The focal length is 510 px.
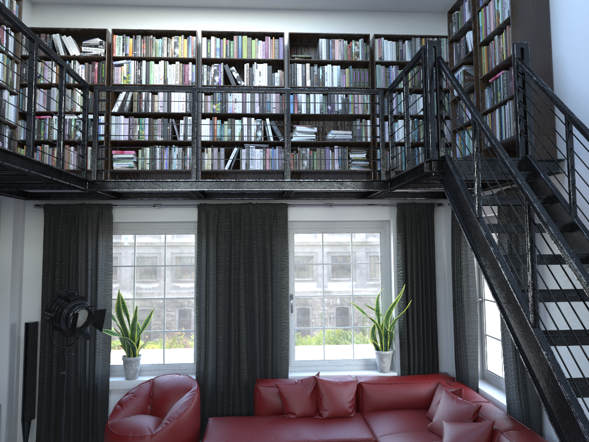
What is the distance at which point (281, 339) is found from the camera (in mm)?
5187

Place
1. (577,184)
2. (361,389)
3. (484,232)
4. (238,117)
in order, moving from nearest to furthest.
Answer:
1. (484,232)
2. (577,184)
3. (361,389)
4. (238,117)

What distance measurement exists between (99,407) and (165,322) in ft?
3.27

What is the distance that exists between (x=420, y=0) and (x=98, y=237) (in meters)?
4.18

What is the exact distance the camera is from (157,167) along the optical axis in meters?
5.10

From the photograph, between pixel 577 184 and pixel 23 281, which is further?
pixel 23 281

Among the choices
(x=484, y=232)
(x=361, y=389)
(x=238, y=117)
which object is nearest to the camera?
(x=484, y=232)

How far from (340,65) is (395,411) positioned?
11.5 feet

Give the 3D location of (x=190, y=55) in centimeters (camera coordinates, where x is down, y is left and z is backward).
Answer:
(-149, 107, -523)

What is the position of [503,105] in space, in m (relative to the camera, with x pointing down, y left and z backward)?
(-0.71, -1.56, -3.80)

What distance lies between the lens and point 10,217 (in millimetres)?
4980

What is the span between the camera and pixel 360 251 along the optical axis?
220 inches

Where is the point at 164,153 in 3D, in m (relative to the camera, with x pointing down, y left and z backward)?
(-0.47, 1.31, -5.12)

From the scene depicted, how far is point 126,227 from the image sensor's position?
5420 mm

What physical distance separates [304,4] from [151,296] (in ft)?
11.6

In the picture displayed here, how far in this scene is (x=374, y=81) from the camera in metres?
5.35

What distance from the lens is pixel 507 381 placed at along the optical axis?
4115 mm

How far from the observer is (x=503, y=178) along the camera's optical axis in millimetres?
3317

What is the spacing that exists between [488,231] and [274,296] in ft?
9.53

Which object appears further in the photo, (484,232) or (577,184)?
(577,184)

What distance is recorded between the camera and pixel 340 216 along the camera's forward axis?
5459 mm

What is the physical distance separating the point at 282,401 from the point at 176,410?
957 mm
